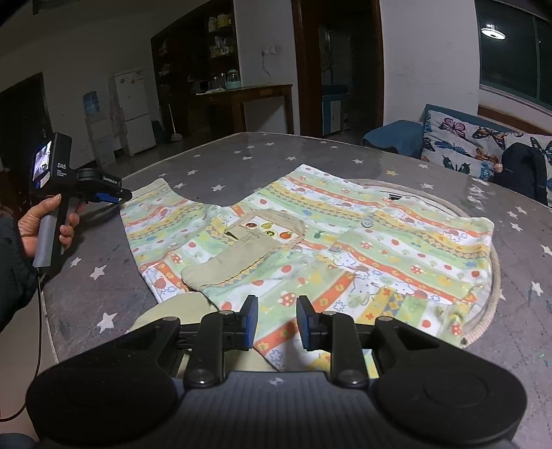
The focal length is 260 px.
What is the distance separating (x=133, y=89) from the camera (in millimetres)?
3443

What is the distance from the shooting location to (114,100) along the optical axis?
3.384 m

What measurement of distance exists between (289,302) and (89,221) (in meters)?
0.421

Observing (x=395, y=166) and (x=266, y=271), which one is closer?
(x=266, y=271)

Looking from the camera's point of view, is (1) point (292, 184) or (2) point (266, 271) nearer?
(2) point (266, 271)

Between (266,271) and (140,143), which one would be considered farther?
(140,143)

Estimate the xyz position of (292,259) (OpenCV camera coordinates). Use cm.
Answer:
(1.4, 1.9, 24.9)

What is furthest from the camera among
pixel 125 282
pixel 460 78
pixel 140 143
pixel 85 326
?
pixel 140 143

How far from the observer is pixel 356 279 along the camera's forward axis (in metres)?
0.225

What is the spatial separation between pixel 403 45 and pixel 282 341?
7.351ft

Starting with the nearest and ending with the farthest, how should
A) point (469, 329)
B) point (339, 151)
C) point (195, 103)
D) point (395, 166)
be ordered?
point (469, 329)
point (395, 166)
point (339, 151)
point (195, 103)

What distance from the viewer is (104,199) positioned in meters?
0.360

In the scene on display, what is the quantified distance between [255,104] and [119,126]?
111.72 inches

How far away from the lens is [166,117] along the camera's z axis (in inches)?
168.37

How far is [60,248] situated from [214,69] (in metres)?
3.731

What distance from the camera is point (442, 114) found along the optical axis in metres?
1.368

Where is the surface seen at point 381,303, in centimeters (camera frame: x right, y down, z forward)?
(9.0, 5.4, 20.5)

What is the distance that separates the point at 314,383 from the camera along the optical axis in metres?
0.054

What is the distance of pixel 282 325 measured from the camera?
0.189m

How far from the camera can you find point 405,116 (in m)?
1.739

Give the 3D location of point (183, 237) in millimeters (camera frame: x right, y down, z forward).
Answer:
(-119, -4, 307)

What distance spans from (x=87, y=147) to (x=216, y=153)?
4.667 meters

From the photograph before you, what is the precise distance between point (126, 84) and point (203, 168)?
4.491 m
